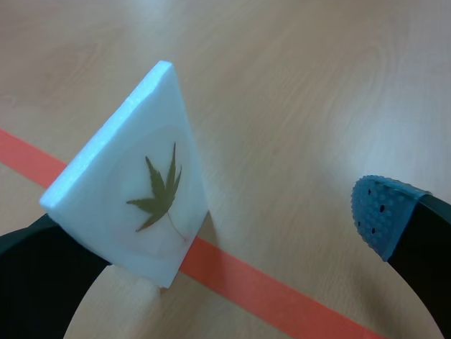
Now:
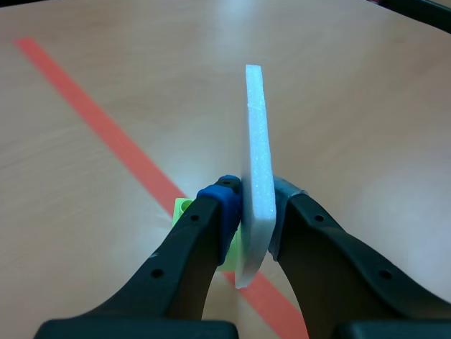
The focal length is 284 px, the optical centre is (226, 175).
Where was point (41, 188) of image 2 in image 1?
out of view
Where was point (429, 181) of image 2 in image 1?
[356, 75]
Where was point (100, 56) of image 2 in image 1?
out of view
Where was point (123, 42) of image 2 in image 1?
out of view
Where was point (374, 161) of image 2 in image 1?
[293, 72]
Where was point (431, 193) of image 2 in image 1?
[360, 87]
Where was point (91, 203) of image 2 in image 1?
out of view
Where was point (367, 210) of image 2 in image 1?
[295, 125]
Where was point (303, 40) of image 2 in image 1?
out of view
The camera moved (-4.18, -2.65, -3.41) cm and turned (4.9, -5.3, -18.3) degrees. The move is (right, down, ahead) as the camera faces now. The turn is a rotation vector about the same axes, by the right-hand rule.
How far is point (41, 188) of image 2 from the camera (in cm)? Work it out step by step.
Match in image 1: out of view, so can't triangulate
Estimated depth ≈ 20.4 cm
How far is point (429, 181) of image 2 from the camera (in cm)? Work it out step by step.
Match in image 1: (356, 75)
Lens distortion: small
Corrected for the turn = (356, 75) rotated by (-4.9, 5.3, 18.3) degrees = (408, 148)
Shift in y = 148 − 181 = -33 px
Pixels from centre = 148 − 175 = -27 px
Depth = (focal length × move down − pixels from centre × move ahead) / shift = (284 × (-2.65) − (-27) × (-3.41)) / (-33) = (-752.6 − 92.07) / (-33) = -844.67 / (-33) = 25.6 cm
